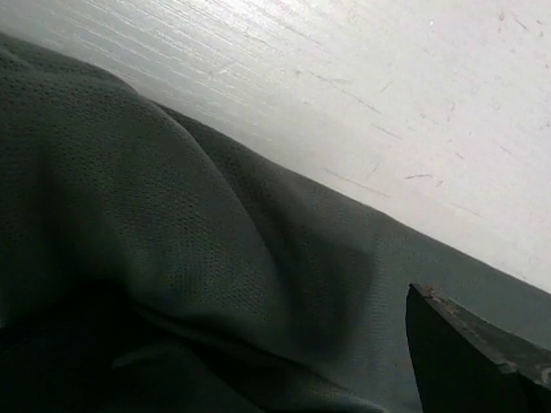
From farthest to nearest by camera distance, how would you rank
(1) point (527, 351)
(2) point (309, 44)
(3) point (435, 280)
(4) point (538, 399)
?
(3) point (435, 280) → (2) point (309, 44) → (1) point (527, 351) → (4) point (538, 399)

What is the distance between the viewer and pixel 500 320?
223 mm

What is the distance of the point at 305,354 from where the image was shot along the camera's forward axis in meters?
0.174

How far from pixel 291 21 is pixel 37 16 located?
0.061 metres

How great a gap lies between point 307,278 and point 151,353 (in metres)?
0.053

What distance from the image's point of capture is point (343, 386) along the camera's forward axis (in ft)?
0.615

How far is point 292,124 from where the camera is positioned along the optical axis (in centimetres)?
15.0

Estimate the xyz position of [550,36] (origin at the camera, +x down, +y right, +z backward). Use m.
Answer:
(-0.055, 0.090, -0.170)

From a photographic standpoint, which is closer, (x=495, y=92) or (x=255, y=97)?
(x=255, y=97)

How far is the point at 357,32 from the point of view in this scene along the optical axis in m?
0.145

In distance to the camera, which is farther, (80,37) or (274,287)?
(274,287)

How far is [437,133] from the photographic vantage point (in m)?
0.171

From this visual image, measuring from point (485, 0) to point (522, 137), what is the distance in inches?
2.15

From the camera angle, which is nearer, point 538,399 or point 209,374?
point 538,399

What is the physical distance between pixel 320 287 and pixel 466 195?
0.066 meters

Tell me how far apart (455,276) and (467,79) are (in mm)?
77

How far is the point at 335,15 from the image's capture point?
141 millimetres

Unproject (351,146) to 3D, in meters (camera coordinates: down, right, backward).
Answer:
(-0.018, 0.024, -0.161)

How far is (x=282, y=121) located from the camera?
5.85 inches

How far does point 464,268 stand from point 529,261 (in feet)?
0.130

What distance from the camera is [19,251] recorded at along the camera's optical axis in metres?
0.119

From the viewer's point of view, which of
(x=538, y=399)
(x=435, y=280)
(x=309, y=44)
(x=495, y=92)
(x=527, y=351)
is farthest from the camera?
(x=435, y=280)

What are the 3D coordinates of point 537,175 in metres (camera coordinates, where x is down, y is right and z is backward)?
(-0.012, 0.101, -0.198)
